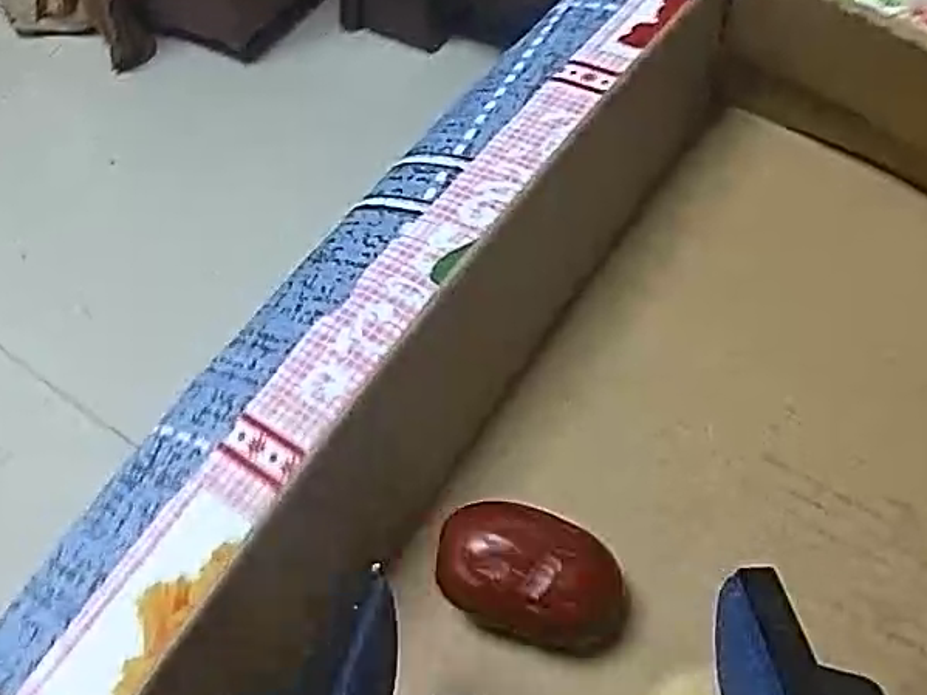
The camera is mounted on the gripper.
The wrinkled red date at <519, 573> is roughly 0.022 meters across.
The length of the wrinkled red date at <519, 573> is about 0.033 meters.
